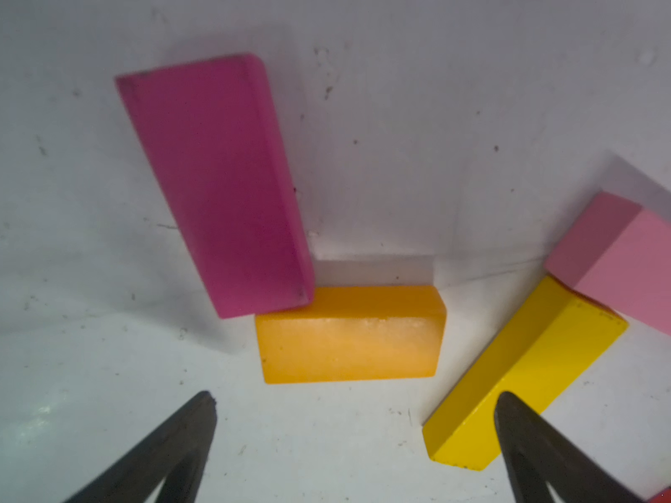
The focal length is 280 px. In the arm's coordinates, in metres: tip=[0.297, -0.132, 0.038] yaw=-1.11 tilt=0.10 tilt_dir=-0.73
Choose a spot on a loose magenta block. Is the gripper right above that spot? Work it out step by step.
Loose magenta block: at (220, 183)
Spot straight below the gripper: (356, 388)
Offset right in the picture ~ -0.032 m
Offset up in the picture ~ 0.071 m
Picture right, in the arm's axes = (cos(yaw), sin(yaw)) = (cos(-1.11), sin(-1.11)) = (0.445, -0.896)
Picture up, in the arm's axes = (-sin(yaw), cos(yaw)) = (0.896, 0.445)
Move = offset right * picture right + offset up * picture up = -0.032 * (0.445, -0.896) + 0.071 * (0.896, 0.445) = (0.049, 0.060) m
Target = tip + move = (0.297, -0.132) + (0.049, 0.060) = (0.346, -0.072) m
Distance to move = sqrt(0.049**2 + 0.060**2) = 0.077 m
Lined up (within 0.02 m)? 0.077 >= 0.02, so no
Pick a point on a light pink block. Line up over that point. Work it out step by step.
Light pink block: at (660, 274)
Spot straight below the gripper: (356, 388)
Offset right in the picture ~ 0.098 m
Offset up in the picture ~ 0.041 m
Picture right, in the arm's axes = (cos(yaw), sin(yaw)) = (cos(-1.11), sin(-1.11)) = (0.445, -0.896)
Picture up, in the arm's axes = (-sin(yaw), cos(yaw)) = (0.896, 0.445)
Move = offset right * picture right + offset up * picture up = 0.098 * (0.445, -0.896) + 0.041 * (0.896, 0.445) = (0.080, -0.070) m
Target = tip + move = (0.297, -0.132) + (0.080, -0.070) = (0.377, -0.202) m
Distance to move = sqrt(0.080**2 + (-0.070)**2) = 0.106 m
Lined up before moving (within 0.02 m)? 0.106 >= 0.02, so no
